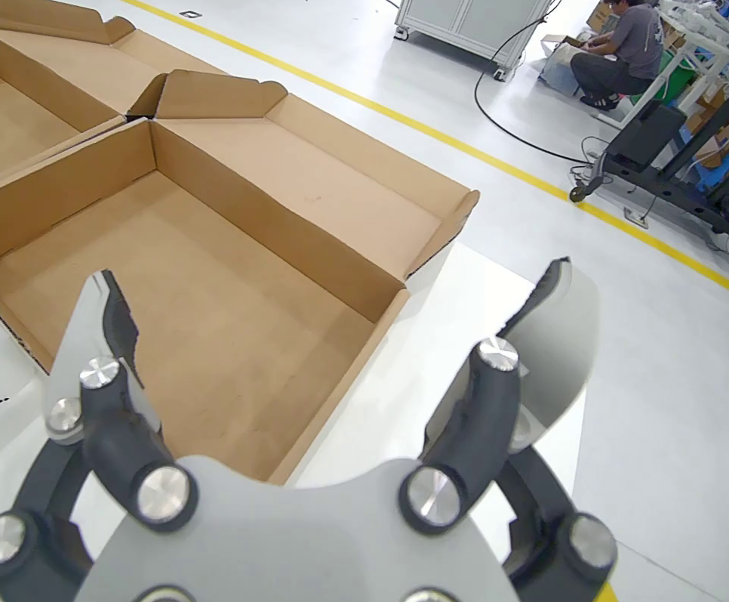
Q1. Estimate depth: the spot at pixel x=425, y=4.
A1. 227.0 cm

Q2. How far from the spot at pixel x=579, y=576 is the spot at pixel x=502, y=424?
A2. 2.8 cm

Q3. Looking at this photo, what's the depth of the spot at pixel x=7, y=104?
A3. 37.3 cm

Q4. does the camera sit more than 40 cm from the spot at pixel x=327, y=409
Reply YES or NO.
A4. NO

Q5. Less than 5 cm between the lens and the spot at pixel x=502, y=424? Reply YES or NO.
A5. NO

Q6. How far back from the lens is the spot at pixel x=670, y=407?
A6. 123.2 cm

